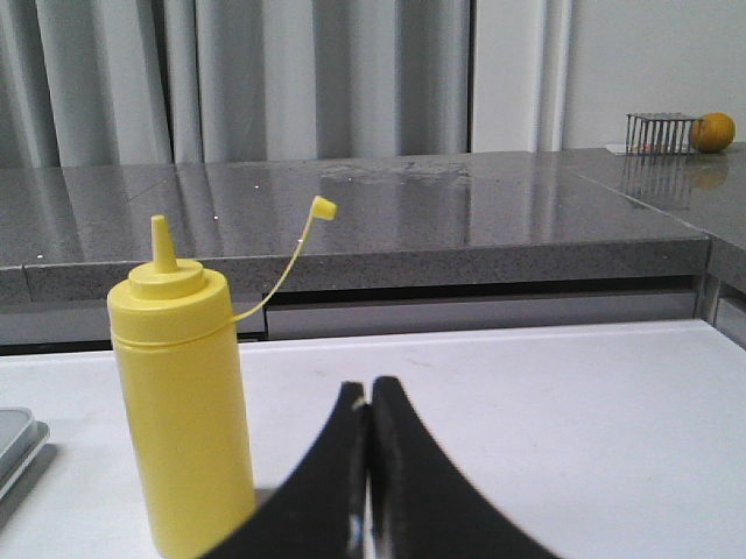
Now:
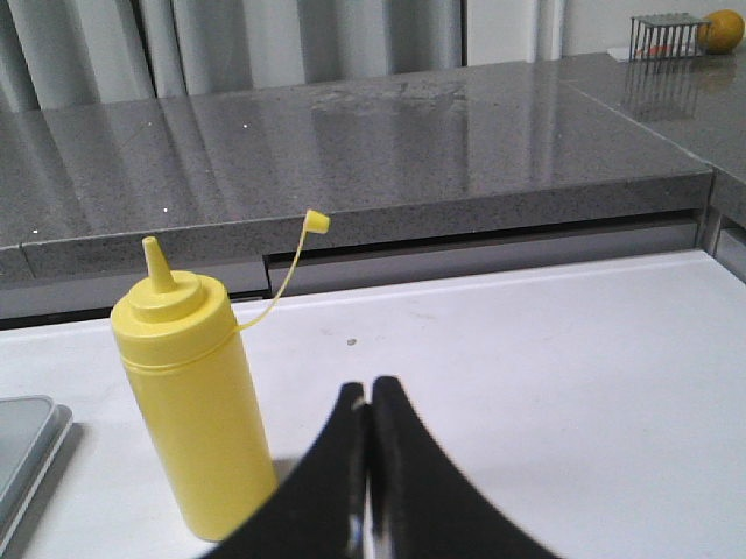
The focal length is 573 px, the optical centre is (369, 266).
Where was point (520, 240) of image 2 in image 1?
[520, 297]
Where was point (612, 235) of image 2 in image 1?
[612, 298]
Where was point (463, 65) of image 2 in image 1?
[468, 152]
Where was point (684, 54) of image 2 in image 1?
[678, 151]
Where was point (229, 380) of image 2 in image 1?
[219, 371]
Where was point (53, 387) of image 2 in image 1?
[34, 408]
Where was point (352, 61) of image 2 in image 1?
[363, 142]
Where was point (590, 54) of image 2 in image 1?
[589, 148]
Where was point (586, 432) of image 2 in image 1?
[588, 478]
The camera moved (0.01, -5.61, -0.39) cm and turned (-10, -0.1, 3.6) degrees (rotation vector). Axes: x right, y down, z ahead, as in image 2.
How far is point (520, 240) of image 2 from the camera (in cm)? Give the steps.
Match in image 1: (520, 297)
Lens distortion: small
Without the rotation = (520, 297) rotated by (10, 0.1, -3.6) degrees = (521, 187)
Disparity in y = 187 - 240 = -53 px
Pixels from centre = 187 - 266 = -79 px
Depth = (focal length * move down - pixels from centre * move ahead) / disparity = (573 * (-5.61) - (-79) * (-0.39)) / (-53) = (-3214.53 - 30.81) / (-53) = -3245.34 / (-53) = 61.2 cm
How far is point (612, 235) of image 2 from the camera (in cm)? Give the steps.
Match in image 1: (612, 298)
Lens distortion: small
Without the rotation = (612, 298) rotated by (10, 0.1, -3.6) degrees = (613, 182)
Disparity in y = 182 - 235 = -53 px
Pixels from centre = 182 - 266 = -84 px
Depth = (focal length * move down - pixels from centre * move ahead) / disparity = (573 * (-5.61) - (-84) * (-0.39)) / (-53) = (-3214.53 - 32.76) / (-53) = -3247.29 / (-53) = 61.3 cm
